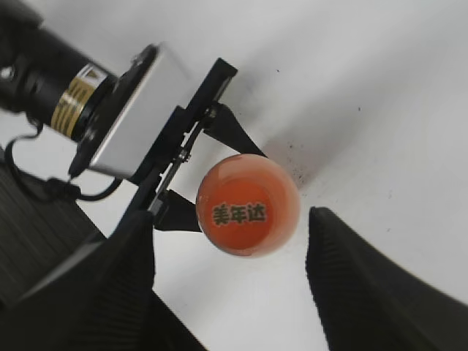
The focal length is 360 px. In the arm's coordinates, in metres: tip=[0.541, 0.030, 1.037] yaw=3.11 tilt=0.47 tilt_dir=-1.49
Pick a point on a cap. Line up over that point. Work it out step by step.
Cap: at (248, 205)
Spot straight below the gripper: (234, 225)
Gap right in the image: about 0.006 m
Gap up in the image: about 0.008 m
Image right, in the arm's axes = (cos(yaw), sin(yaw)) = (cos(3.11), sin(3.11)) = (-1.000, 0.032)
Image up, in the arm's axes = (-sin(yaw), cos(yaw)) = (-0.032, -1.000)
Move = gap right * image right + gap up * image up = 0.006 * (-1.000, 0.032) + 0.008 * (-0.032, -1.000) = (-0.006, -0.008) m
New position = tip + move = (0.541, 0.030) + (-0.006, -0.008) = (0.535, 0.022) m
Length of the move = sqrt((-0.006)^2 + (-0.008)^2) = 0.010 m
Lined up before the move (within 0.02 m)? 0.010 < 0.02, so yes
